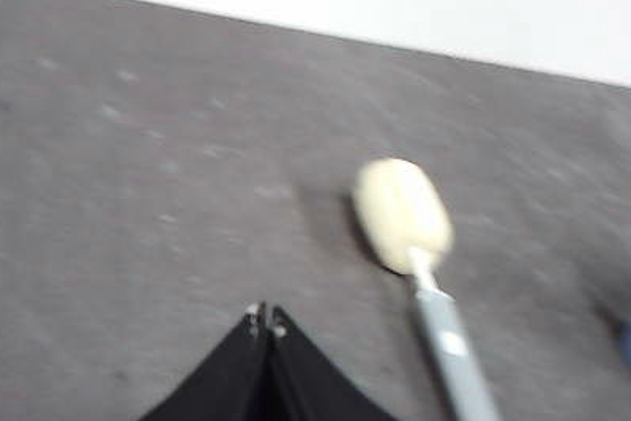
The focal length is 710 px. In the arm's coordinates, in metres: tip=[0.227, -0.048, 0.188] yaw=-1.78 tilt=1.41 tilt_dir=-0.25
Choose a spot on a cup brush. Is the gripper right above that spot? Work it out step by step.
Cup brush: pixel (431, 283)
Where the gripper would land: below the picture
Gap right in the picture ≈ 0.145 m
Gap up in the picture ≈ 0.260 m
Picture right, in the arm's axes = (cos(yaw), sin(yaw)) = (cos(-1.78), sin(-1.78)) = (-0.208, -0.978)
Picture up, in the arm's axes = (-sin(yaw), cos(yaw)) = (0.978, -0.208)
Move = gap right × picture right + gap up × picture up = 0.145 × (-0.208, -0.978) + 0.260 × (0.978, -0.208) = (0.224, -0.196) m
Target = tip + move = (0.227, -0.048) + (0.224, -0.196) = (0.451, -0.244) m
Length of the move = √(0.224² + (-0.196)²) = 0.298 m
Lined up (within 0.02 m)? 0.298 ≥ 0.02, so no
